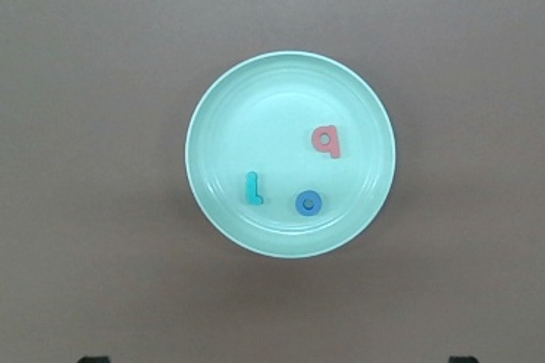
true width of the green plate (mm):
197
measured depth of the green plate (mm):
555
